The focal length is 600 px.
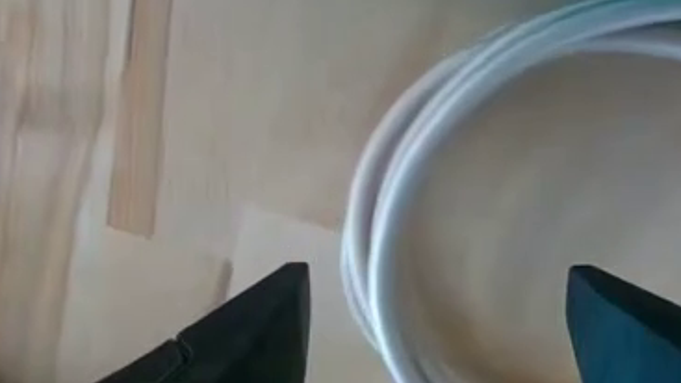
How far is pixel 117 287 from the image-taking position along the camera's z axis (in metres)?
0.216

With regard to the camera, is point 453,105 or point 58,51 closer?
point 453,105

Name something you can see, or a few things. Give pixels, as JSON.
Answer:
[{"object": "white cable", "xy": [598, 261]}]

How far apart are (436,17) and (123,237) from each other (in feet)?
0.415

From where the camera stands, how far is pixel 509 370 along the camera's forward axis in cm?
18.8

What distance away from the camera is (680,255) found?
168 mm

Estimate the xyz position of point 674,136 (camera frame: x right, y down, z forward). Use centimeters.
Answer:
(9.1, -1.5, 15.7)

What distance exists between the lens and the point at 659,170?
16.1 cm

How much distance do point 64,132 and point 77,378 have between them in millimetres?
96

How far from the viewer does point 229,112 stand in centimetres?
18.7

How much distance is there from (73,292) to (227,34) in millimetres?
111

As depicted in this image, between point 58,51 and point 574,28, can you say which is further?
point 58,51

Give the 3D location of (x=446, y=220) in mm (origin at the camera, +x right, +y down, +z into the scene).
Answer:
(32, 9, 178)

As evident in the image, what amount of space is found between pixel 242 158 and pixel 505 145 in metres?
0.081

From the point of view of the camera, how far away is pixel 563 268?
177mm

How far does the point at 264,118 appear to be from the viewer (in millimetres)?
185

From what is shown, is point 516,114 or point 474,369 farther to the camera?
point 474,369

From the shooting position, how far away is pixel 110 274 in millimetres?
215
